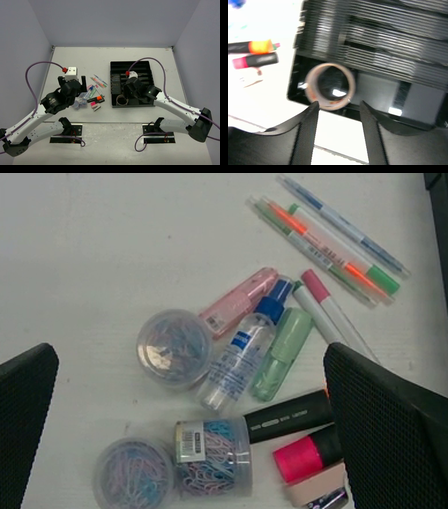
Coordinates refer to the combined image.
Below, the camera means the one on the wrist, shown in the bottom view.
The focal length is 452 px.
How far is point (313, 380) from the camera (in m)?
0.385
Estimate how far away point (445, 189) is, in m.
0.387
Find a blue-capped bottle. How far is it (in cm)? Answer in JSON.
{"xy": [242, 347], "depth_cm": 36.6}
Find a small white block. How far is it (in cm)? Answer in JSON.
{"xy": [328, 508], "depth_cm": 33.8}
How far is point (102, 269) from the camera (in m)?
0.416
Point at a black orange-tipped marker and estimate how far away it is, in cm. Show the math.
Location: (289, 418)
Edge pixels: (282, 402), (293, 433)
Size in pixels = sqrt((293 - 282)^2 + (433 - 402)^2) = 33 px
Real size ≈ 2.6 cm
Distance = focal length * real size / size in pixels = 452 * 2.6 / 33 = 35.6 cm
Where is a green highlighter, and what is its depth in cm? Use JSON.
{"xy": [279, 354], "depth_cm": 38.2}
